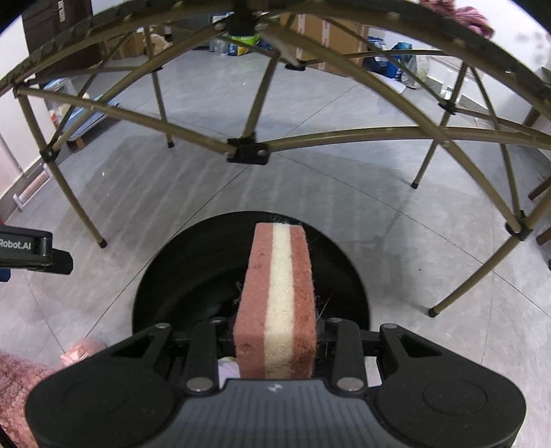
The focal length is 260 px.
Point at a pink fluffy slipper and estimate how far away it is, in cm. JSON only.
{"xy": [82, 347], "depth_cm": 35.0}
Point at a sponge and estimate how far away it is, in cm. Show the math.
Pixel: (277, 299)
Endpoints: (240, 301), (314, 301)
Span in pixels = 314 - 240 = 74 px
Physical span ~ 2.8 cm
Distance = focal length * physical span / span in pixels = 260 * 2.8 / 74 = 9.8 cm
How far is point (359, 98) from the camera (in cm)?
108.3
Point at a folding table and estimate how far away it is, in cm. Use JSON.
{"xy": [247, 148], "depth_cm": 26.5}
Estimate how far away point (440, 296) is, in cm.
51.9
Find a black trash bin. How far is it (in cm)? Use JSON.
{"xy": [193, 272], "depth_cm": 29.0}
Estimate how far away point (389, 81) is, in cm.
127.4
